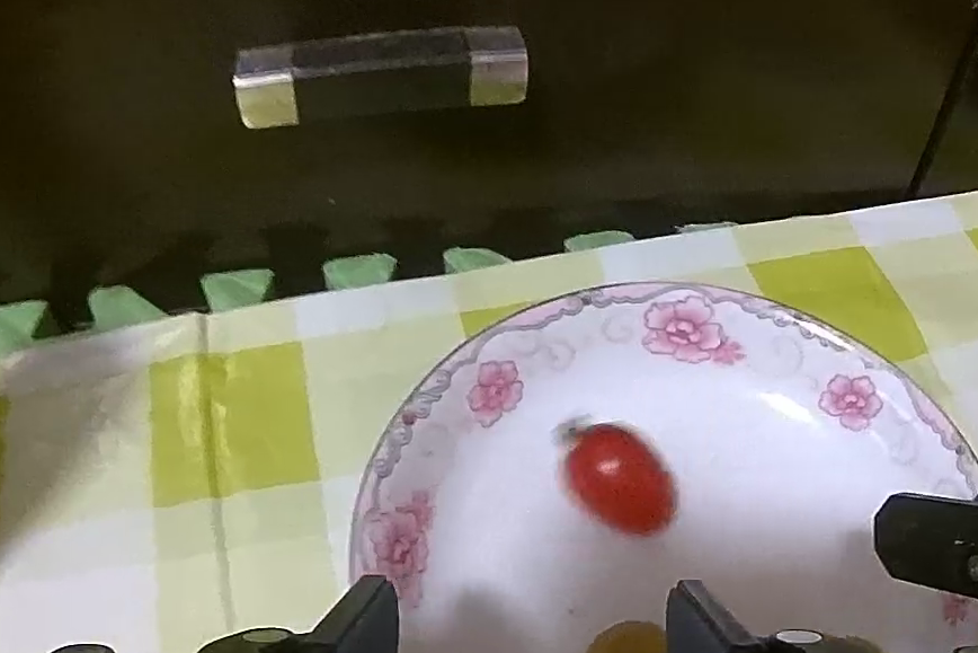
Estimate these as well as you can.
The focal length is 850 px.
The span of the red cherry tomato along its longest direction is 1.6 in.
Width-wise, the red cherry tomato comes in at 1.0 in.
From the look of it, the red cherry tomato is 9.5 in from the camera.
